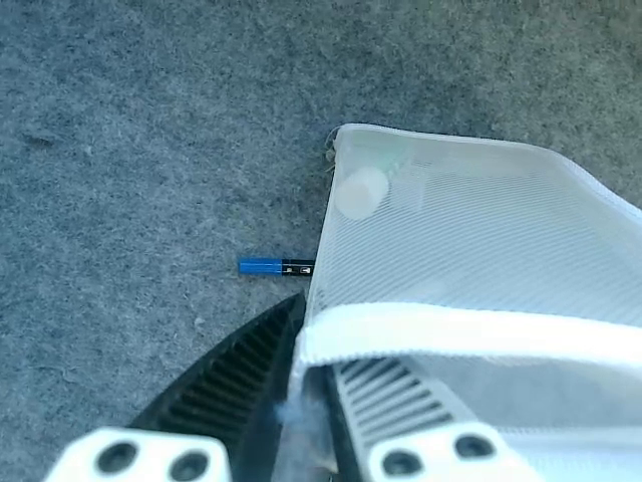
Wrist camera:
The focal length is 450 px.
The spot at pixel (347, 112) sits 276 millimeters from the camera.
The range from the camera to the spot at pixel (113, 92) is 259 millimeters.
Comparing the spot at pixel (314, 164) and the spot at pixel (126, 449), the smaller distance from the camera belongs to the spot at pixel (126, 449).
Straight-line distance, the spot at pixel (347, 112) to the spot at pixel (424, 138): 50 millimeters.
The spot at pixel (59, 222) appears at a camera distance of 257 millimeters.
The z-distance from the camera to the spot at pixel (424, 138) is 279 millimeters.
